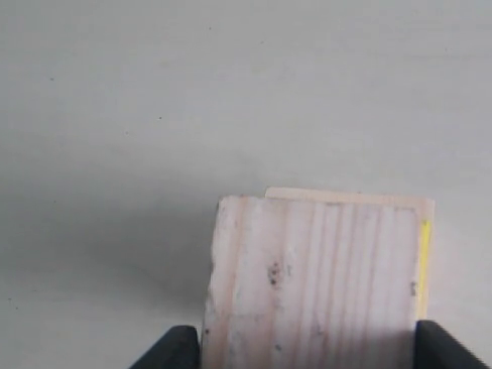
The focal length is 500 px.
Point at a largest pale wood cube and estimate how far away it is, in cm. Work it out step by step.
Pixel: (309, 330)
Opposite edges: (206, 303), (415, 318)
Size in pixels = sqrt((415 - 206)**2 + (318 - 303)**2) = 210 px
Actual size ~ 4.7 cm
Distance = focal length * actual size / size in pixels = 500 * 4.7 / 210 = 11.2 cm
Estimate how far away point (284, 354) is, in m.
0.112
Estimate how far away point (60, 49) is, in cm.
35.7
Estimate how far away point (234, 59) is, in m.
0.331
